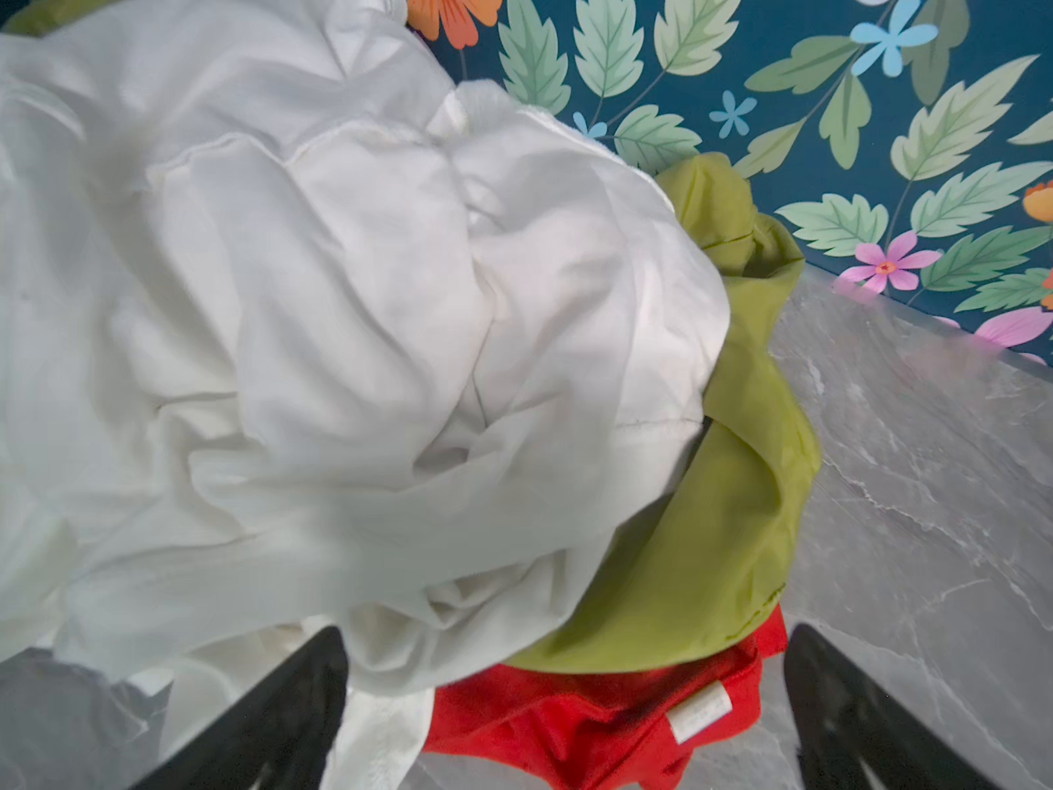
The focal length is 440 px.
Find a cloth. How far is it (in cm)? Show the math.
Pixel: (579, 725)
Edge pixels: (457, 755), (759, 690)
Size in pixels = √((759 − 457)² + (755 − 690)²) = 309 px
Actual size ≈ 12.5 cm
Distance from the camera = focal length × actual size / size in pixels = 440 × 12.5 / 309 = 17.8 cm
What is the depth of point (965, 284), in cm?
34.5
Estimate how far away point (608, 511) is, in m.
0.143
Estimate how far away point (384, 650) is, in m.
0.131
